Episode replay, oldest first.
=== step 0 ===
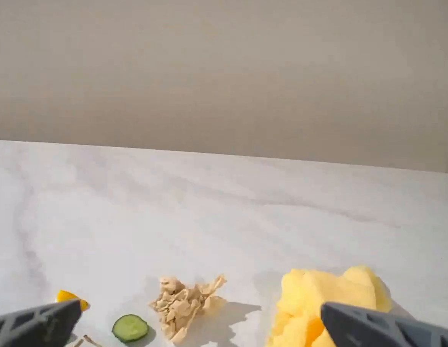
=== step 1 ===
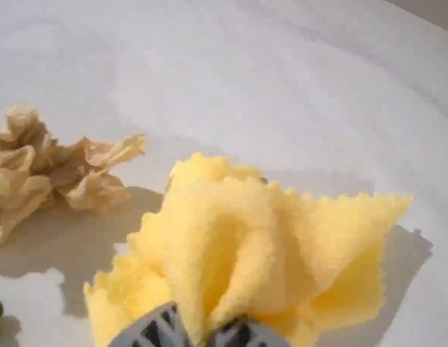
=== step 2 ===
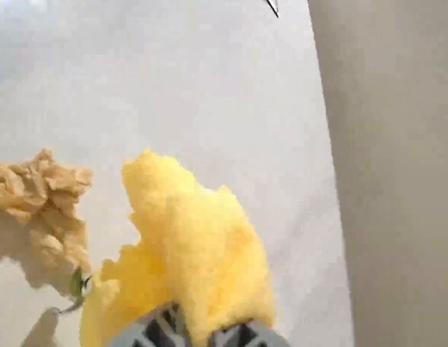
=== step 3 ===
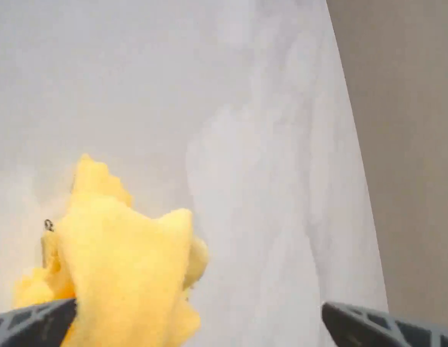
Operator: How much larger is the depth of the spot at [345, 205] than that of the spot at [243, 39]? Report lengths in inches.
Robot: 7.8 inches.
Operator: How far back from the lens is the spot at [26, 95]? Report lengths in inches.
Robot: 7.0 inches.
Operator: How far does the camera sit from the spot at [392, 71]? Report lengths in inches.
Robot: 31.2 inches.
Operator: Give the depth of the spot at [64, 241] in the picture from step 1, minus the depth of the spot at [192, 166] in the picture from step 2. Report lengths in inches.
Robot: -8.3 inches.
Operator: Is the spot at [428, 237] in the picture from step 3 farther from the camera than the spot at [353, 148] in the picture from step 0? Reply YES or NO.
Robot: NO.
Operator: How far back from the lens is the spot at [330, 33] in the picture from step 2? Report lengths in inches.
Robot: 45.1 inches.
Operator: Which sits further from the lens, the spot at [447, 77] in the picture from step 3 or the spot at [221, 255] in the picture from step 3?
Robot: The spot at [447, 77] in the picture from step 3.
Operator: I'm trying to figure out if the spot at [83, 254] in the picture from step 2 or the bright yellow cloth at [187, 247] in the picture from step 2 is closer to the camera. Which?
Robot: The bright yellow cloth at [187, 247] in the picture from step 2.
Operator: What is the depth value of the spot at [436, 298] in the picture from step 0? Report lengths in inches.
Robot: 14.4 inches.
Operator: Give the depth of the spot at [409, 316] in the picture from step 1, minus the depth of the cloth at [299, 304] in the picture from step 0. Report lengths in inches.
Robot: -5.1 inches.
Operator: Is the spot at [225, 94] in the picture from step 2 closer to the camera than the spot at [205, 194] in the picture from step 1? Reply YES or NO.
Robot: NO.
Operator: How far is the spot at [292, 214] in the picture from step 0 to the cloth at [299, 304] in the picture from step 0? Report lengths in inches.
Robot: 11.0 inches.
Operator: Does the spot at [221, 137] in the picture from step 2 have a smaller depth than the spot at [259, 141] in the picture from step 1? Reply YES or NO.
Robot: NO.
